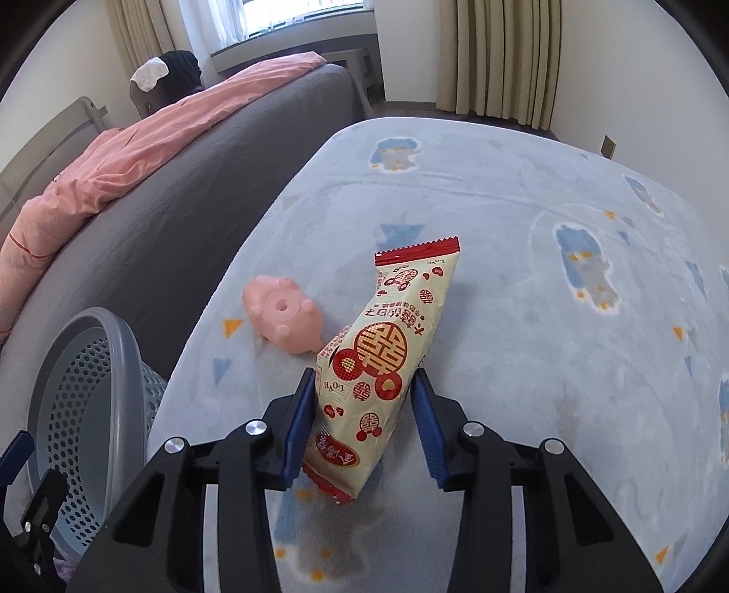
What distance separates the point at (x=256, y=90) from the camera? Answer in a sentence. -> In this image, the depth of the point at (x=256, y=90) is roughly 46.5 cm.
Along the viewing direction, how far away is the point at (x=406, y=517)? Answer in a sentence. -> Measured from the camera, the point at (x=406, y=517) is 9.8 cm away.
closer to camera: the point at (x=295, y=373) or the point at (x=246, y=498)? Answer in a sentence. -> Weighing the point at (x=295, y=373) against the point at (x=246, y=498) for camera distance, the nearer is the point at (x=246, y=498).
Estimate the extra distance from the camera to the point at (x=170, y=274) compared with the point at (x=367, y=533). Answer in a sentence. -> Measured from the camera, the point at (x=170, y=274) sits behind the point at (x=367, y=533) by 24.3 cm.
The point at (x=367, y=533) from the point at (x=256, y=90), distance? Answer in a sentence. -> The direct distance between the point at (x=367, y=533) and the point at (x=256, y=90) works out to 74.3 cm.
how far apart the point at (x=246, y=498) and the point at (x=170, y=274)
Answer in a sentence. -> The distance separating the point at (x=246, y=498) and the point at (x=170, y=274) is roughly 39.9 cm.
what depth is the point at (x=541, y=195) at
Answer in a sentence. -> Measured from the camera, the point at (x=541, y=195) is 20.6 cm away.
